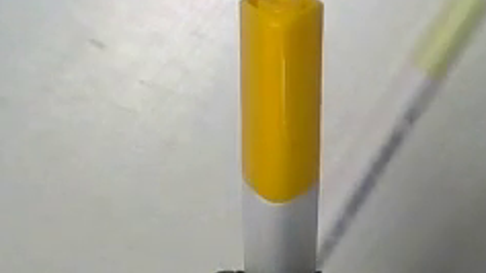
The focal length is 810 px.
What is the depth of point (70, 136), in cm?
28.3
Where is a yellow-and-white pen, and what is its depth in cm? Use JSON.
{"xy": [279, 21], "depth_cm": 10.8}
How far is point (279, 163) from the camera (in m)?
0.120
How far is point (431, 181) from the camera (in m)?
0.276
